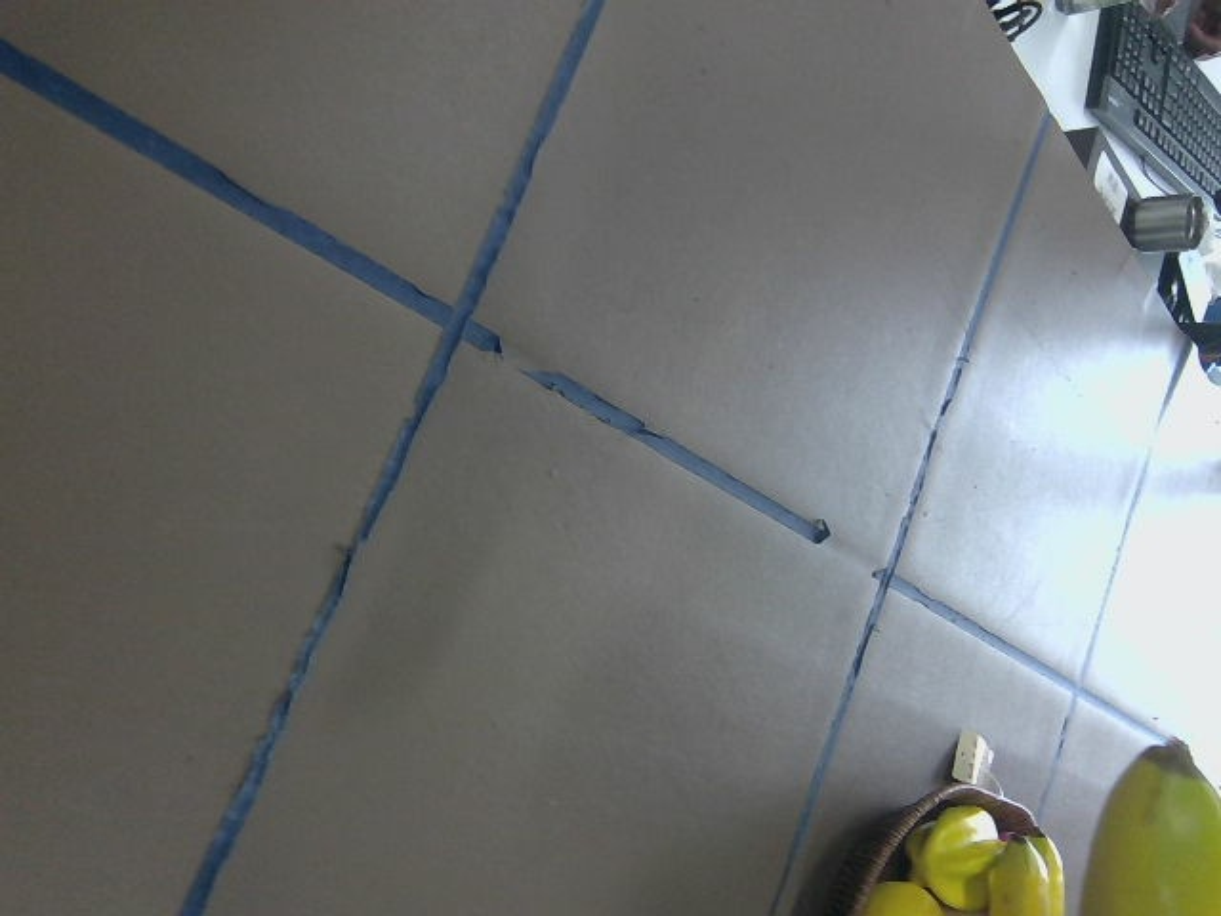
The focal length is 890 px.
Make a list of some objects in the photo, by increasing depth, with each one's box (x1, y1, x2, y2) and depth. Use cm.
1. brown wicker basket: [826, 784, 1040, 916], 61.5 cm
2. yellow banana: [1030, 834, 1065, 916], 68.7 cm
3. silver metal can: [1122, 195, 1208, 252], 89.1 cm
4. black keyboard: [1087, 2, 1221, 200], 100.9 cm

